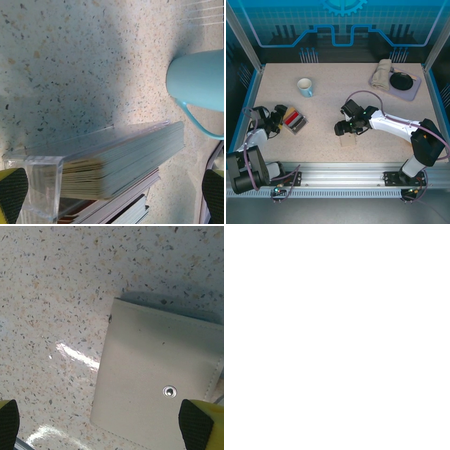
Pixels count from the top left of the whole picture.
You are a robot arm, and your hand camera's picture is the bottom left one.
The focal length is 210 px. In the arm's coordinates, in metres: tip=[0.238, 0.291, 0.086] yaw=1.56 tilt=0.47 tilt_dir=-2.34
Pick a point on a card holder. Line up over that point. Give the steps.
Card holder: pixel (159, 384)
Where the gripper would land: (127, 369)
Gap right in the picture ≈ 0.022 m
Gap up in the picture ≈ -0.009 m
Picture right, in the arm's axes = (cos(yaw), sin(yaw)) = (cos(1.56), sin(1.56)) = (0.011, 1.000)
Picture up, in the arm's axes = (-sin(yaw), cos(yaw)) = (-1.000, 0.011)
Move = gap right · picture right + gap up · picture up = 0.022 · (0.011, 1.000) + (-0.009) · (-1.000, 0.011) = (0.009, 0.022) m
Goal = tip + move = (0.238, 0.291) + (0.009, 0.022) = (0.247, 0.313) m
Length of the move = √(0.009² + 0.022²) = 0.024 m
Lined up before the move (within 0.02 m)? 0.024 ≥ 0.02, so no
